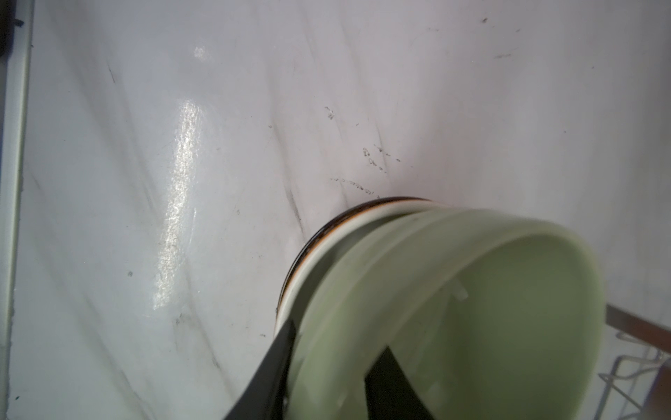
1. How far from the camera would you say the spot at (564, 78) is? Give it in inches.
6.9 in
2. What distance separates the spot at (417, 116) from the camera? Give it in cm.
16.4 cm
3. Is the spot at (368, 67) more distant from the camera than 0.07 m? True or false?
True
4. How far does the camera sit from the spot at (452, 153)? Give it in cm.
17.1 cm
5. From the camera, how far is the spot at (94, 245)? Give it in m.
0.149 m
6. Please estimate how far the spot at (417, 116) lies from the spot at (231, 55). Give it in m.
0.126 m
